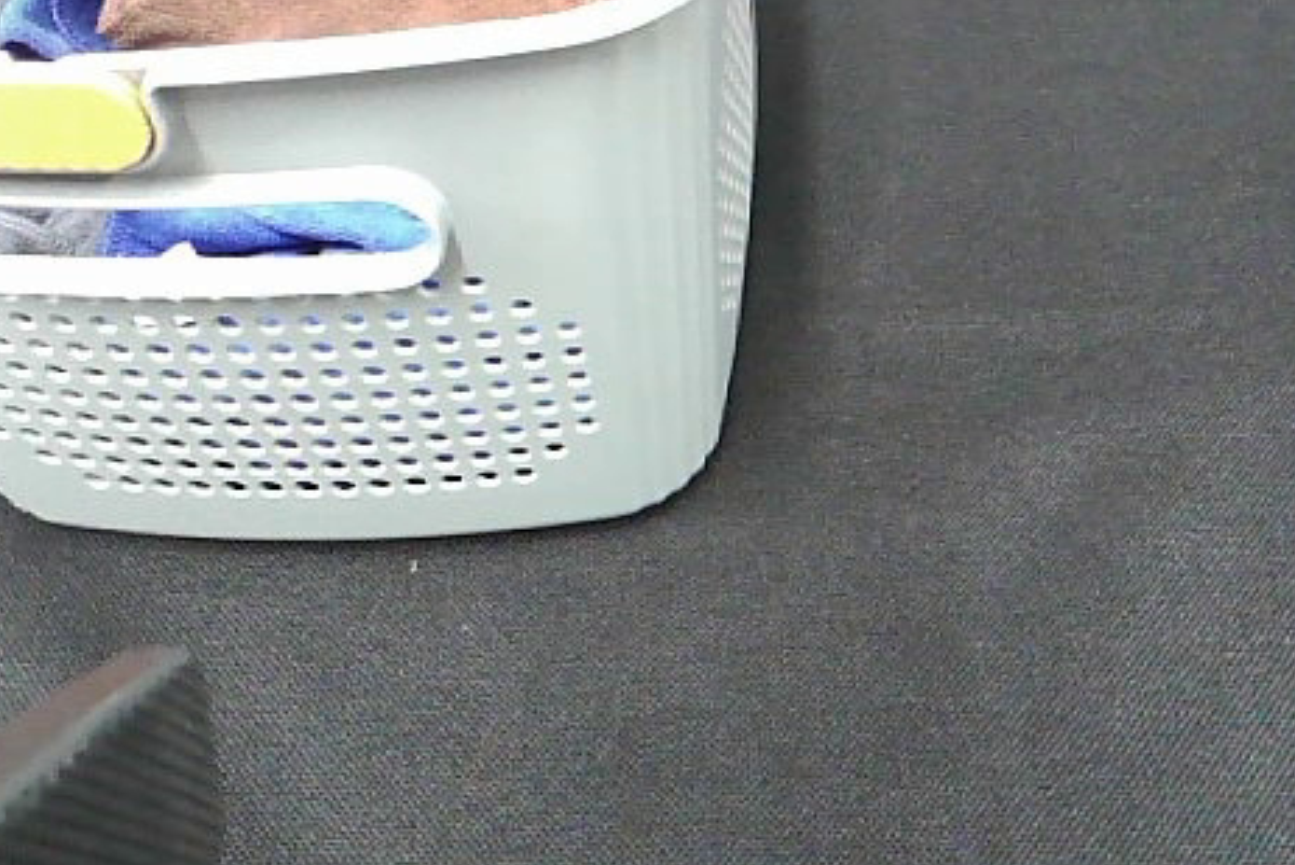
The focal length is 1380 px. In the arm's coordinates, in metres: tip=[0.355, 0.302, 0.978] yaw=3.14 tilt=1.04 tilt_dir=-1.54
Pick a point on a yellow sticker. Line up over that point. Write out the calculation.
Yellow sticker: pixel (9, 116)
Where the gripper would land: below the picture
Gap right in the picture ≈ -0.148 m
Gap up in the picture ≈ 0.161 m
Picture right, in the arm's axes = (cos(yaw), sin(yaw)) = (cos(3.14), sin(3.14)) = (-1.000, 0.002)
Picture up, in the arm's axes = (-sin(yaw), cos(yaw)) = (-0.002, -1.000)
Move = gap right * picture right + gap up * picture up = -0.148 * (-1.000, 0.002) + 0.161 * (-0.002, -1.000) = (0.148, -0.161) m
New position = tip + move = (0.355, 0.302) + (0.148, -0.161) = (0.503, 0.141) m
Length of the move = sqrt(0.148^2 + (-0.161)^2) = 0.219 m
Lined up before the move (within 0.02 m)? 0.219 >= 0.02, so no
